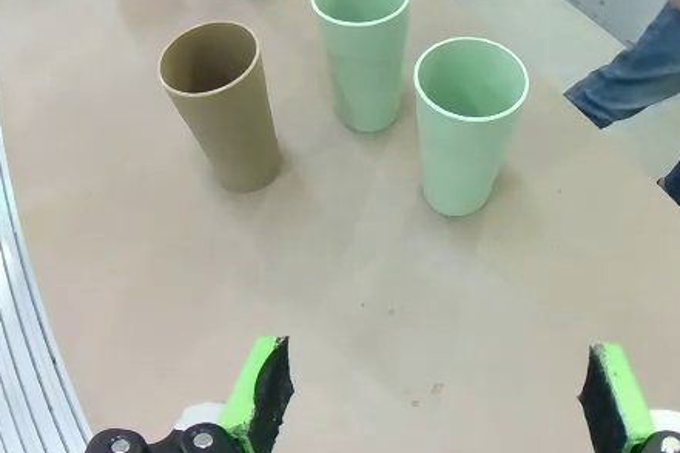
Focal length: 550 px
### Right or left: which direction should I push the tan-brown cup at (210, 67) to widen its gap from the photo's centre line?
left

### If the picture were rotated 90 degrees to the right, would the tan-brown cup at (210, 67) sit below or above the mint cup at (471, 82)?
above

